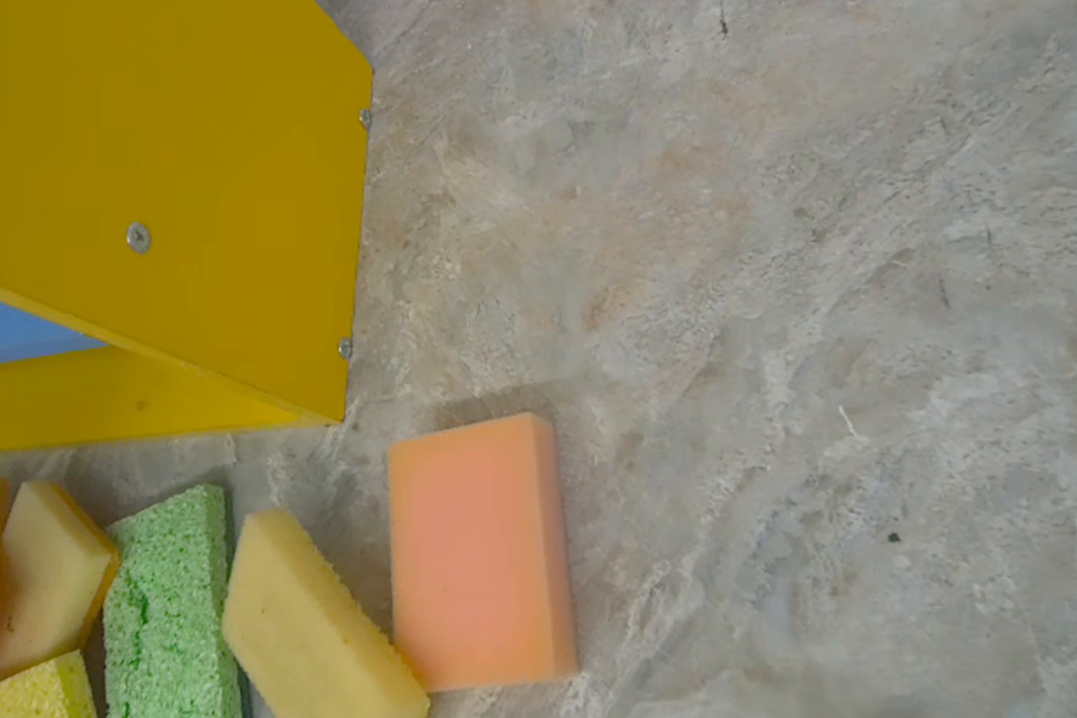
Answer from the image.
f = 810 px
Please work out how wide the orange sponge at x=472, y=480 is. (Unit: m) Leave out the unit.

0.075

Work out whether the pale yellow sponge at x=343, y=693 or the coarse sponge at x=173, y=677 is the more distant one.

coarse sponge

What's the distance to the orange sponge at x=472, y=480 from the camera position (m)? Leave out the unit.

0.347

